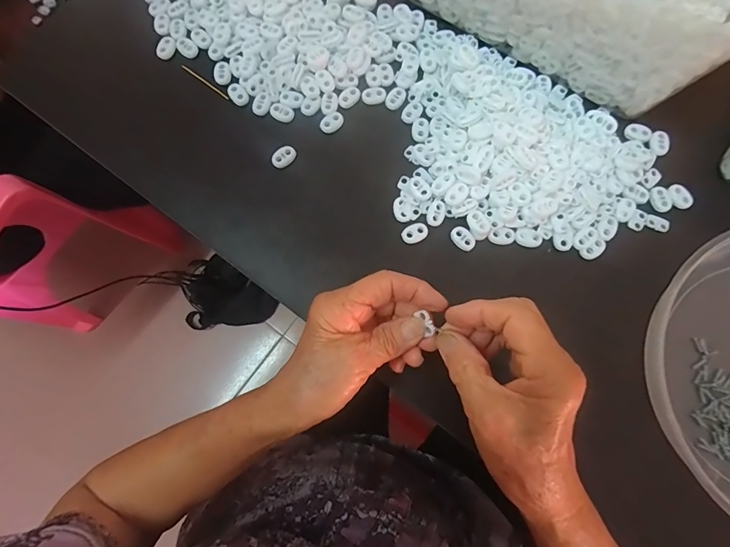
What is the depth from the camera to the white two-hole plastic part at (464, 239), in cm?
32.8
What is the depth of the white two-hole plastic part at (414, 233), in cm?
32.7
